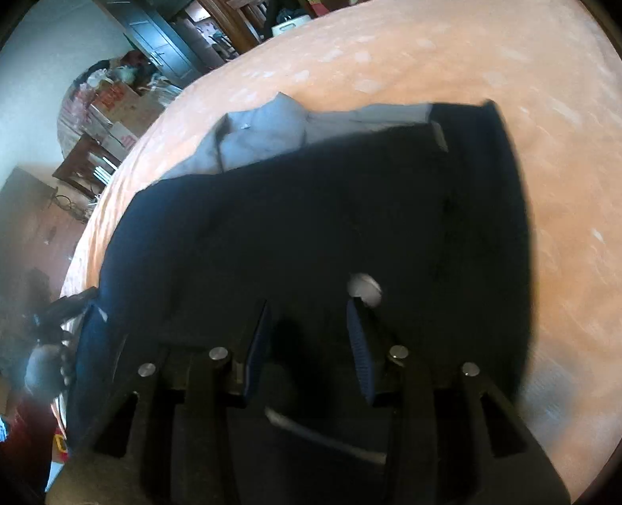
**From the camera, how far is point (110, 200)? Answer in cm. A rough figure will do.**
It's 55 cm away.

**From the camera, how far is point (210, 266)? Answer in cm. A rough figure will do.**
It's 18 cm away.

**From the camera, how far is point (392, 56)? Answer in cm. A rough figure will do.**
It's 25 cm away.

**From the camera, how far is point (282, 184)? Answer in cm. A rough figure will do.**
It's 18 cm away.

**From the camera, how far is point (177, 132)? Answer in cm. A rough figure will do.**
It's 49 cm away.

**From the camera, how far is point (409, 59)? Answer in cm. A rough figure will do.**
It's 23 cm away.

